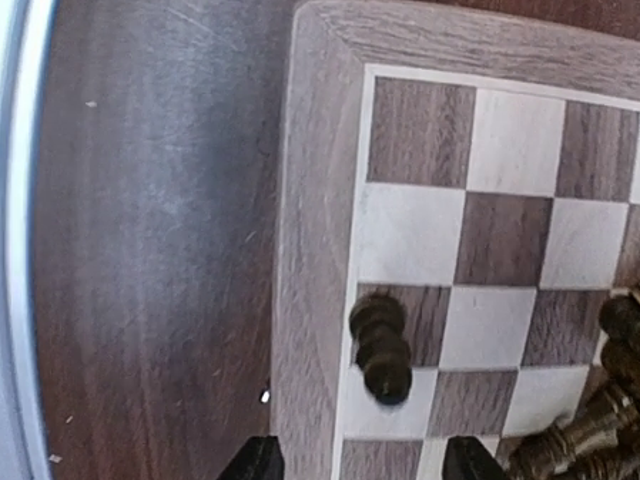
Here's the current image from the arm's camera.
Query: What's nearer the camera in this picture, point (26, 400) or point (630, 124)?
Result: point (630, 124)
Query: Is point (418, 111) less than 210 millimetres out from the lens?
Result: Yes.
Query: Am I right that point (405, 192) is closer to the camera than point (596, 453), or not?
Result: Yes.
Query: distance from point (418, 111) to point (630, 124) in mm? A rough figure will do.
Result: 72
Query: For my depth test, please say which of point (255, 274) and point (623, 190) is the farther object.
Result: point (255, 274)
